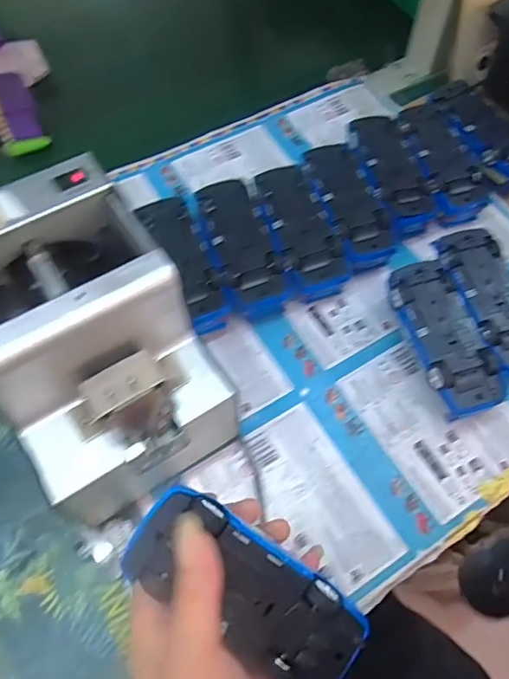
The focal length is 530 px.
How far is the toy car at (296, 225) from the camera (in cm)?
47.7
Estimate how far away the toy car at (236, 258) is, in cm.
46.7
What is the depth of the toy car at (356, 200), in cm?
49.4
